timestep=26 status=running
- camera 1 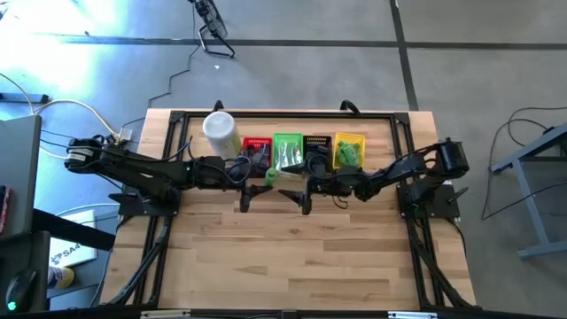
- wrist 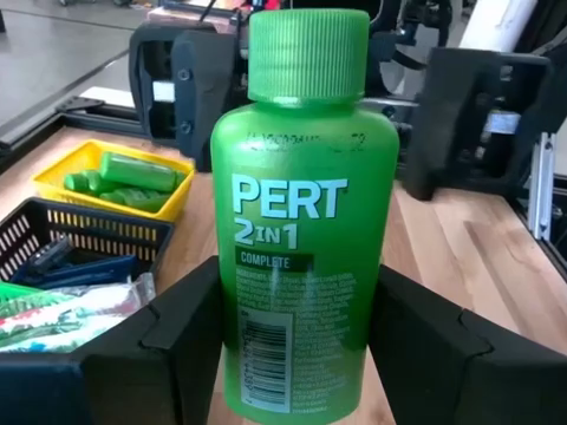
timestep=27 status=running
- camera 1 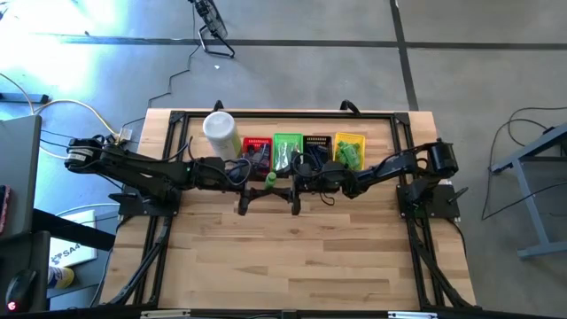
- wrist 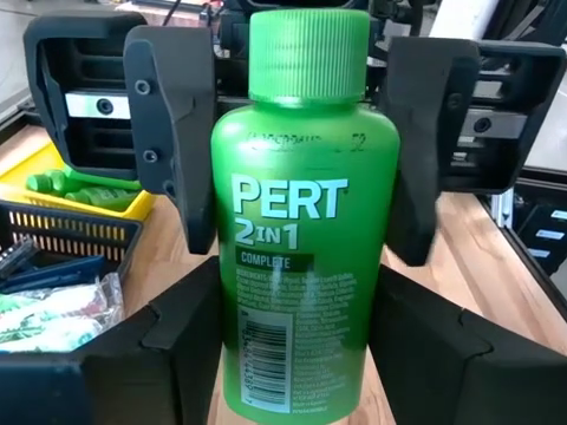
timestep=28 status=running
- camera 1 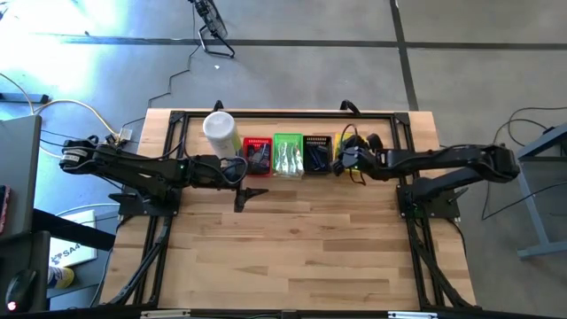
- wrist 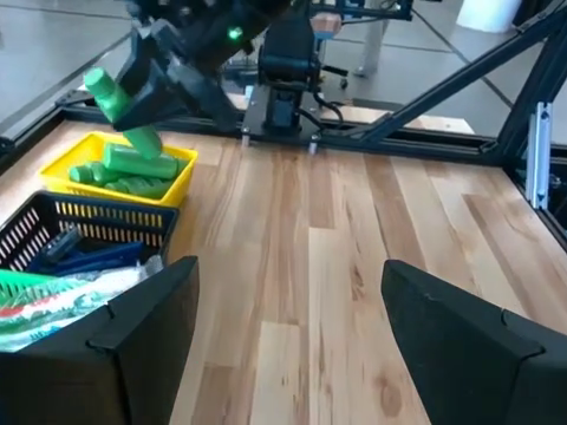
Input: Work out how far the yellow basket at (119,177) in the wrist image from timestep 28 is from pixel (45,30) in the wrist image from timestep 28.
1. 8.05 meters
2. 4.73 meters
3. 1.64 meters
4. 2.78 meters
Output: 2.
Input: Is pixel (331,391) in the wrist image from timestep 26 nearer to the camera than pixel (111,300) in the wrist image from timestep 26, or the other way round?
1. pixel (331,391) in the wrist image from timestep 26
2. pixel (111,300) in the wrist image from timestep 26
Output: 1.
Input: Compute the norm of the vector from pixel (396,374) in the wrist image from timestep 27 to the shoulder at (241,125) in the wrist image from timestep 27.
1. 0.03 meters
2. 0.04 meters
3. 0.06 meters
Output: 3.
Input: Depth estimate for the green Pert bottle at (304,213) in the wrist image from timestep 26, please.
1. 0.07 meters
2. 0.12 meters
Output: 1.
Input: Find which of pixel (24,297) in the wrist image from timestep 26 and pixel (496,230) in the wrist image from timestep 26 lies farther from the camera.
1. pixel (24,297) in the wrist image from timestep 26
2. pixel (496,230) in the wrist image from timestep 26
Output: 2.
